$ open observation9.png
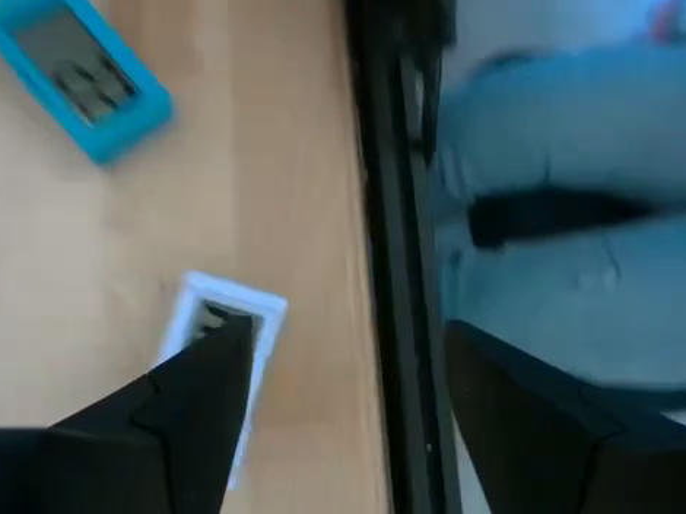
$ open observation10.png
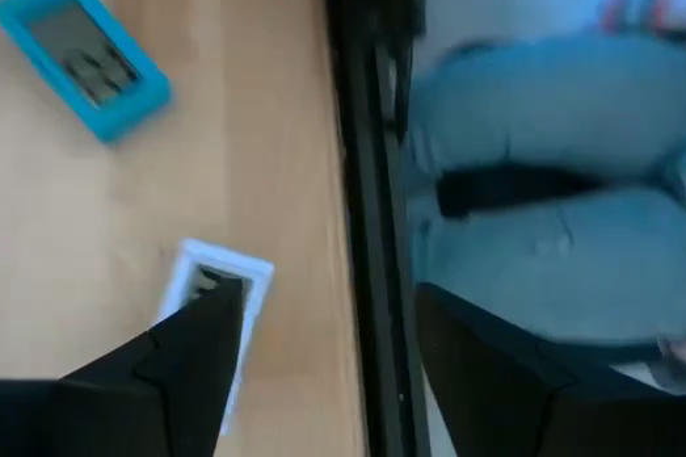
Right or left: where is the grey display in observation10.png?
left

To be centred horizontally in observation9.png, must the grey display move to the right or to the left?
right

